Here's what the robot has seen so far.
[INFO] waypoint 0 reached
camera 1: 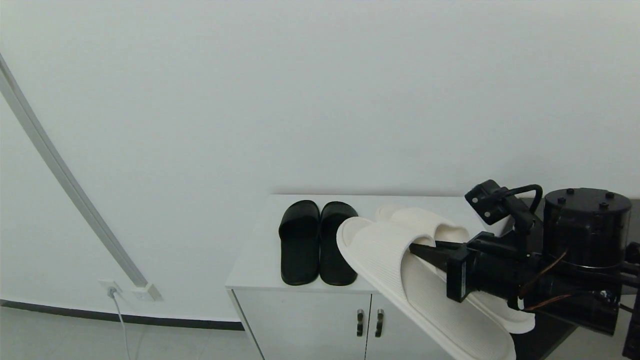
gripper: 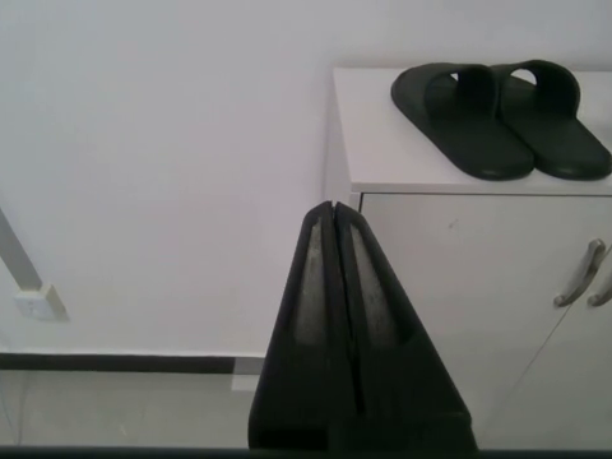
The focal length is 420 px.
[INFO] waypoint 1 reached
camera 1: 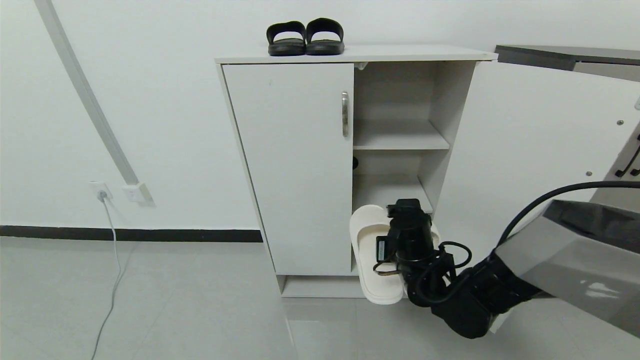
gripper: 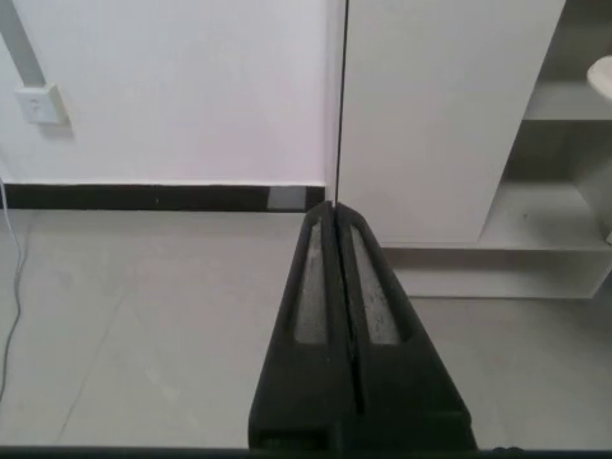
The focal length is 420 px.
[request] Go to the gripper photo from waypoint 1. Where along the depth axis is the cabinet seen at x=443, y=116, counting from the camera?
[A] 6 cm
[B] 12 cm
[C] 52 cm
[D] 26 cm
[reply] C
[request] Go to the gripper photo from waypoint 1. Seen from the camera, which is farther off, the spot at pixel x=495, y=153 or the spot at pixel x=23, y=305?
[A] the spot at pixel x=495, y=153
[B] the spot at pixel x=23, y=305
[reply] B
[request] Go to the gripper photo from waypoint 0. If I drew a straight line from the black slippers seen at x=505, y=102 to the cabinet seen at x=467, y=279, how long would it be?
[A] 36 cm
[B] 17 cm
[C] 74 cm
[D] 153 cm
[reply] B
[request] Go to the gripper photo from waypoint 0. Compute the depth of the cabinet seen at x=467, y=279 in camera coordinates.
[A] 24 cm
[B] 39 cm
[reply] B
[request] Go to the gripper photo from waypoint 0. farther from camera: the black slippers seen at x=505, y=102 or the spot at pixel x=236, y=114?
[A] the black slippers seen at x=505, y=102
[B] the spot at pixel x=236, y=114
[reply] B
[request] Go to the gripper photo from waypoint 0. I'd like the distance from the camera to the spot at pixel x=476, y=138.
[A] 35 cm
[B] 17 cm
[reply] A
